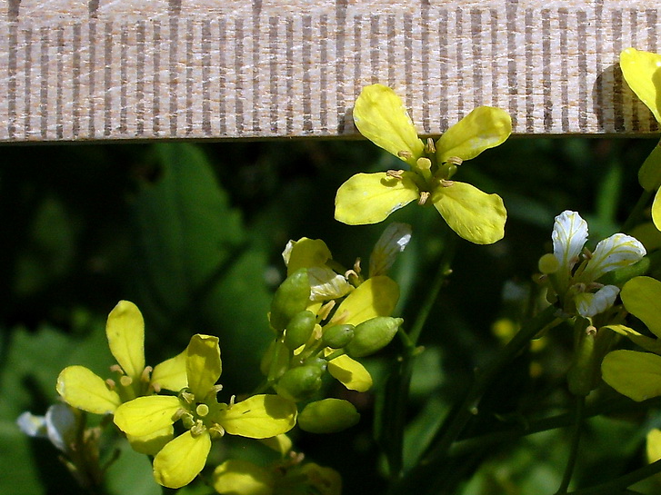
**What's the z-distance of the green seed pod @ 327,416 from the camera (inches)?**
Estimated at 3in.

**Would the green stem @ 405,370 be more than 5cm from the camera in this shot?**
Yes

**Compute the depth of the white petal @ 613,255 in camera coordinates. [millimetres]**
About 76mm from the camera.

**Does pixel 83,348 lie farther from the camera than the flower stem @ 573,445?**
Yes

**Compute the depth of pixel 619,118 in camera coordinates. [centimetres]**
About 8cm.

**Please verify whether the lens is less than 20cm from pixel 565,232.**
Yes

